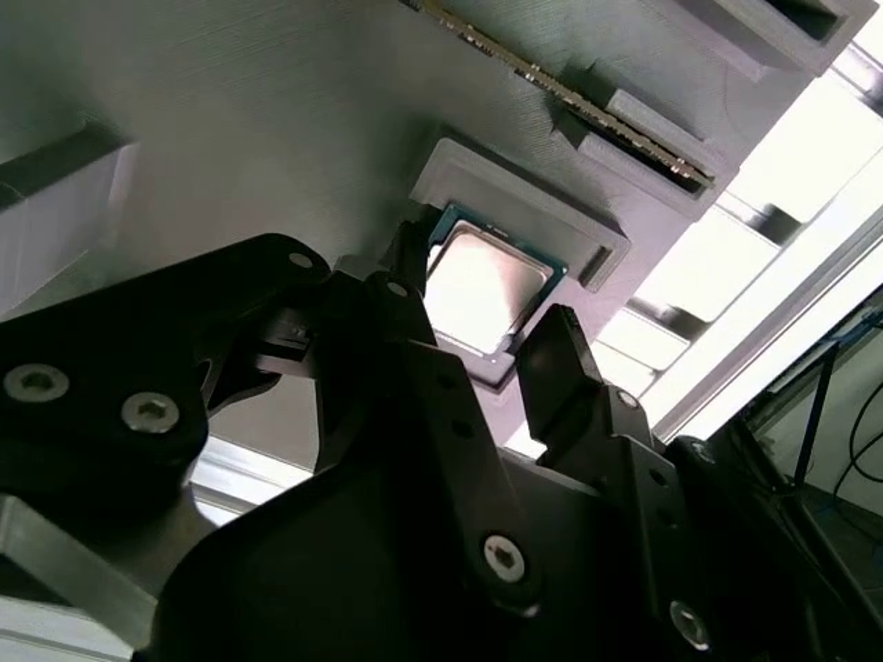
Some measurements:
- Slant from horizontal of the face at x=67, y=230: 90 deg
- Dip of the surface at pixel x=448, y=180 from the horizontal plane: 10 deg
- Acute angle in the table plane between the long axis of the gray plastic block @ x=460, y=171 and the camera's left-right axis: 28 deg
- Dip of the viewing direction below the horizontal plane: 56 deg
